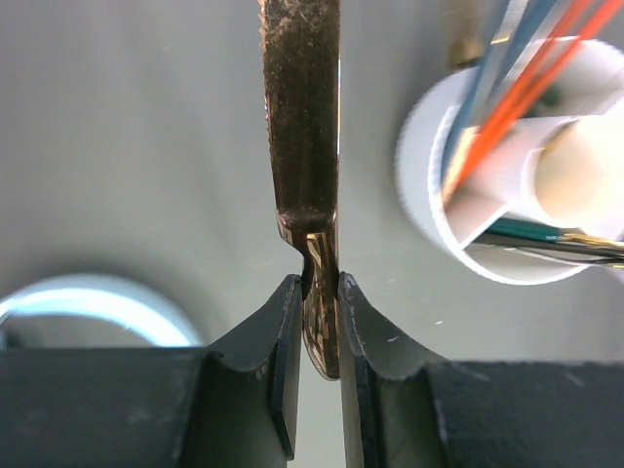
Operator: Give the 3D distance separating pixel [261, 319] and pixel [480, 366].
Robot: About 7.4 cm
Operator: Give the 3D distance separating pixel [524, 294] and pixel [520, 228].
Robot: About 13.4 cm
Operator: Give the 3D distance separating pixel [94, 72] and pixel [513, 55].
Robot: About 27.5 cm
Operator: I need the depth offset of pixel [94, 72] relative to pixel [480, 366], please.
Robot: About 23.8 cm
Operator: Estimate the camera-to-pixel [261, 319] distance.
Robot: About 10.0 cm
